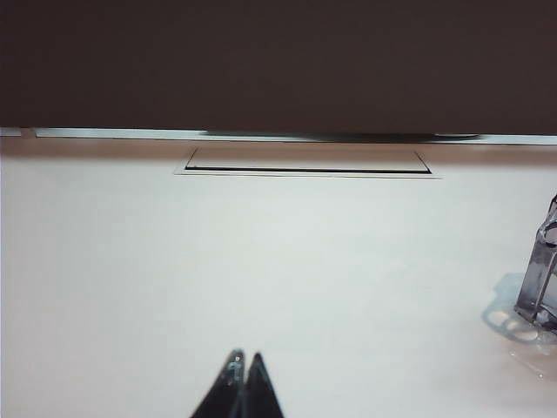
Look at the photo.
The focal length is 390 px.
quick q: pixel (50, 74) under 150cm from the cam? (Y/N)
Y
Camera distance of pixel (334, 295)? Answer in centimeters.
approx. 37.8cm
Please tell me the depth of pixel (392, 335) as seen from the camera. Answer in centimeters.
approx. 33.6cm
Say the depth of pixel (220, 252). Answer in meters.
approx. 0.438m
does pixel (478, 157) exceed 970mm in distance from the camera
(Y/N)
N
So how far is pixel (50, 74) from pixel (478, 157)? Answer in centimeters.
approx. 72.4cm
